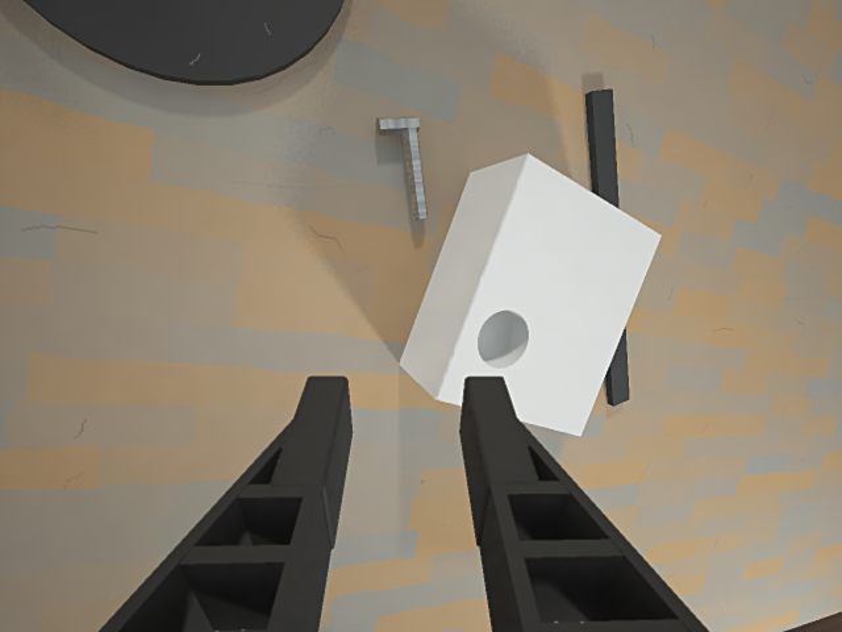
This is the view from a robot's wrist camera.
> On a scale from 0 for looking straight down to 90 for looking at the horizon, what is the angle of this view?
23°
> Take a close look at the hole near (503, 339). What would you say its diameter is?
2cm
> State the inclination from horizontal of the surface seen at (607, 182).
0°
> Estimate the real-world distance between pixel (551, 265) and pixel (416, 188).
5cm
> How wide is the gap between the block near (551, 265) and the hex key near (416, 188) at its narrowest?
1cm
